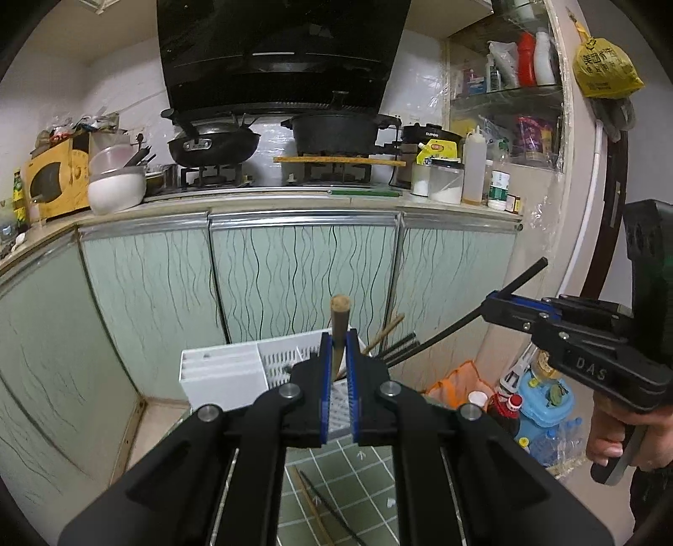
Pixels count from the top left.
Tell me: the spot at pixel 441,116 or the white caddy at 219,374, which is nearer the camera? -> the white caddy at 219,374
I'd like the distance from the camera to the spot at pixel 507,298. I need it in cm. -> roughly 15.7 cm
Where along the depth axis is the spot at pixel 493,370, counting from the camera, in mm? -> roughly 796 mm
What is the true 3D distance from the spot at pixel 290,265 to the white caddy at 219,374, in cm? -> roughly 37.4 cm
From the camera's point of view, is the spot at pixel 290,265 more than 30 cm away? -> yep
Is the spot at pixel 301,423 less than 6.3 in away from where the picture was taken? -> yep
